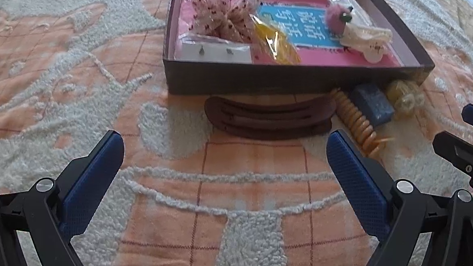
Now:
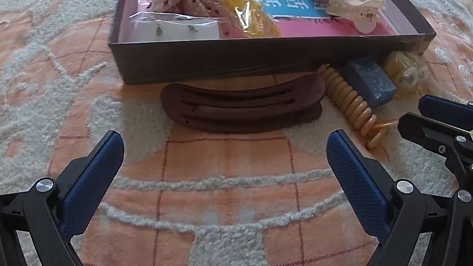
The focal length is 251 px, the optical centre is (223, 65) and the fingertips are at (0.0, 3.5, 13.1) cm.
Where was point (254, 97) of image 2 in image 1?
[278, 111]
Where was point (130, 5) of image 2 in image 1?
[174, 25]
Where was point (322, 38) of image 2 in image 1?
[336, 67]
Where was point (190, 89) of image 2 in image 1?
[228, 101]
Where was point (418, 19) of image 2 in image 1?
[420, 52]
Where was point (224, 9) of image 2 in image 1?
[255, 36]
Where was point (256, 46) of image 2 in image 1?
[282, 71]
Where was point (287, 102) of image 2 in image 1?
[304, 117]
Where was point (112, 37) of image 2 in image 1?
[165, 54]
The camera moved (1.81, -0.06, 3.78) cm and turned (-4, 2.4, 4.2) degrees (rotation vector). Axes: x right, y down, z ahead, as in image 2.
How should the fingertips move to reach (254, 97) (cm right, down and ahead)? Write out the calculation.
In image 1: (278, 111)
Lens distortion: too large to triangulate
Depth ≈ 16.5 cm
Right of the camera = (x - centre x) · depth / focal length = (254 - 223) · 16.5 / 251 = 2.0 cm
Down from the camera = (y - centre y) · depth / focal length = (97 - 65) · 16.5 / 251 = 2.1 cm
From the fingertips = (right, down, depth) - fingertips = (2.0, 2.1, 16.5) - (0.0, 3.5, 13.1) = (2.0, -1.4, 3.4) cm
Would the fingertips close on that exact spot? no
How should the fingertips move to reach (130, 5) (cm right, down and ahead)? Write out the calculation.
In image 1: (174, 25)
Lens distortion: too large to triangulate
Depth ≈ 20.5 cm
Right of the camera ≈ -8.1 cm
Down from the camera ≈ -5.3 cm
From the fingertips = (right, down, depth) - fingertips = (-8.1, -5.3, 20.5) - (0.0, 3.5, 13.1) = (-8.1, -8.8, 7.4) cm
Would the fingertips close on that exact spot? no
